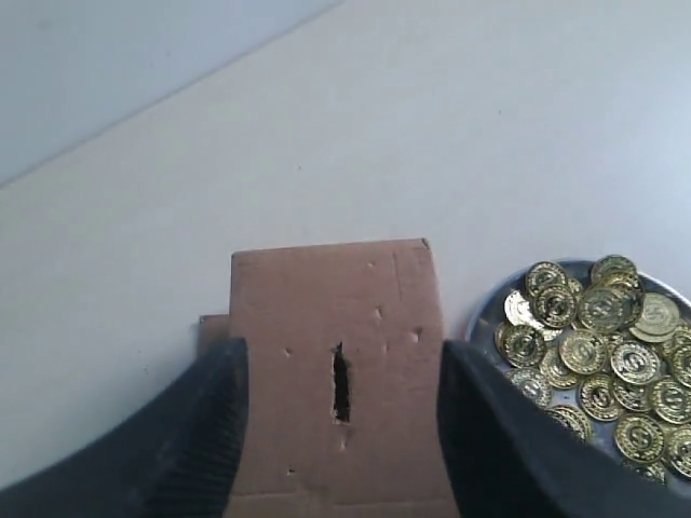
Input: how far away is the surface at [148, 274] from the camera in this shot
Output: 18.6 inches
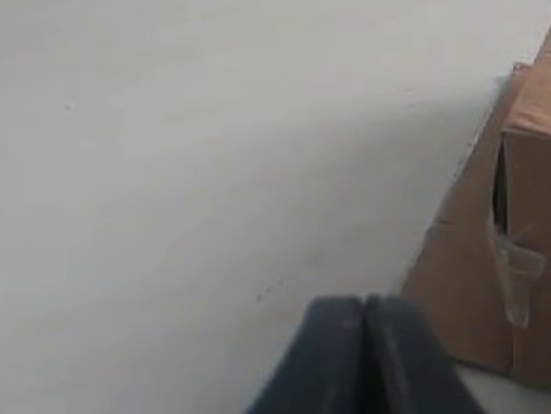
Input: how far away is the surface at [53, 46] from the camera in this shot
Output: 23.4 inches
